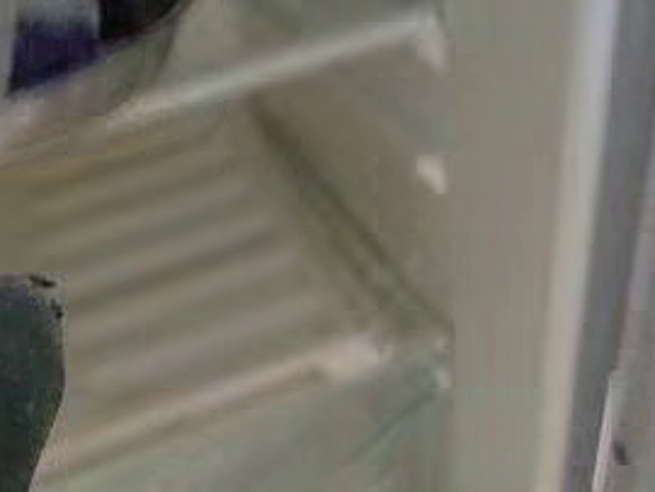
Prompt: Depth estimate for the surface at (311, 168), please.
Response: 602 mm.

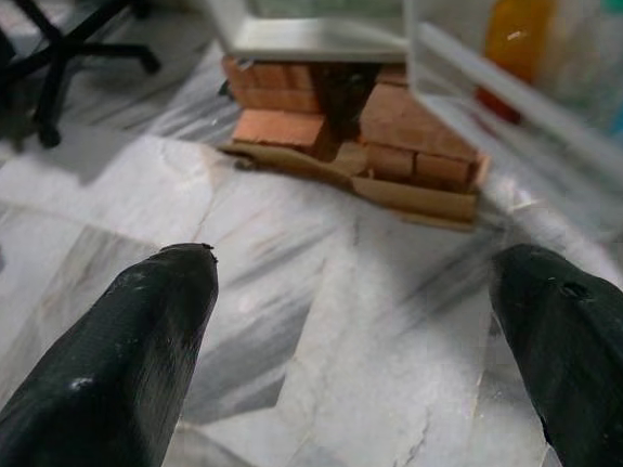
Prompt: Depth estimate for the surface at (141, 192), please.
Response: 1087 mm.

